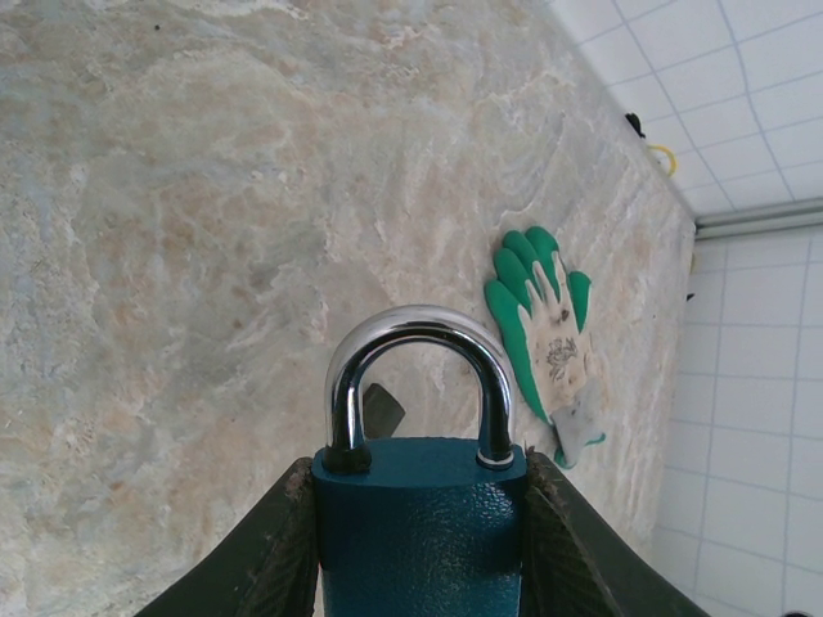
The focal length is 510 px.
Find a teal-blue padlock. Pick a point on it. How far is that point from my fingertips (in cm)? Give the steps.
Where the fingertips would meet: at (417, 484), depth ~ 9.6 cm
Teal-blue padlock: at (421, 513), depth ~ 8.1 cm
Ahead = object depth - fingertip depth = 8.1 - 9.6 = -1.5 cm
Right of the fingertips ~ 0.0 cm
Down from the fingertips ~ 0.0 cm
Straight-line distance = sqrt(ahead**2 + right**2 + down**2) = sqrt((-1.5)**2 + 0.0**2 + 0.0**2) = 1.5 cm
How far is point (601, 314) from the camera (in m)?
0.529
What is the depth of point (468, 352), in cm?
7.9
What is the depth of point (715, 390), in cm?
69.1
